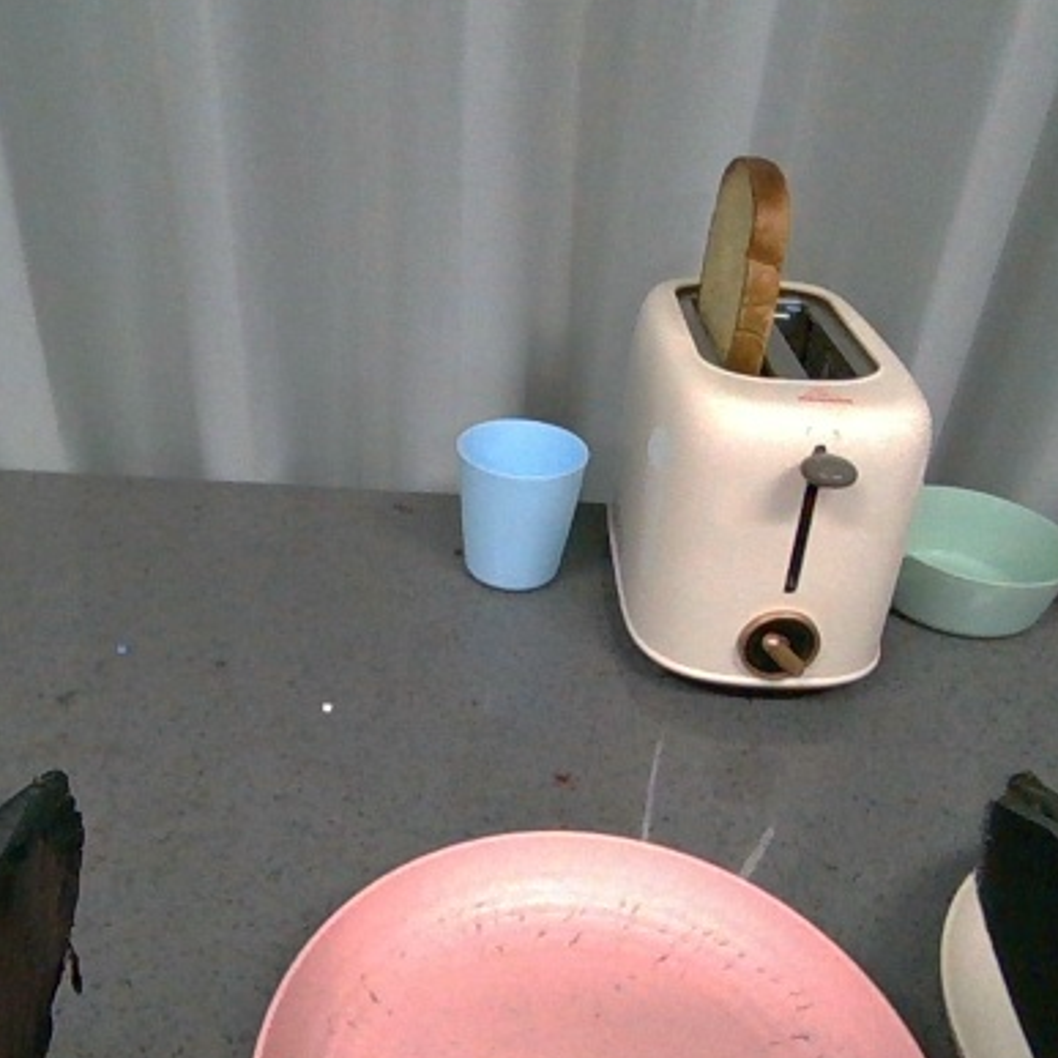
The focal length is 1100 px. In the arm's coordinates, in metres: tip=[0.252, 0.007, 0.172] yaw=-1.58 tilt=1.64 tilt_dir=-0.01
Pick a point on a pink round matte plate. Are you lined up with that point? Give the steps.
Pink round matte plate: at (608, 1048)
Where the gripper would land, going straight down: below the image
Gap right in the image ~ 0.065 m
Gap up in the image ~ 0.203 m
Image right, in the arm's axes = (cos(yaw), sin(yaw)) = (cos(-1.58), sin(-1.58)) = (-0.009, -1.000)
Image up, in the arm's axes = (-sin(yaw), cos(yaw)) = (1.000, -0.009)
Move = gap right * image right + gap up * image up = 0.065 * (-0.009, -1.000) + 0.203 * (1.000, -0.009) = (0.202, -0.067) m
Goal = tip + move = (0.252, 0.007) + (0.202, -0.067) = (0.454, -0.060) m
Distance to move = sqrt(0.202**2 + (-0.067)**2) = 0.213 m
Lined up (within 0.02 m)? 0.213 >= 0.02, so no
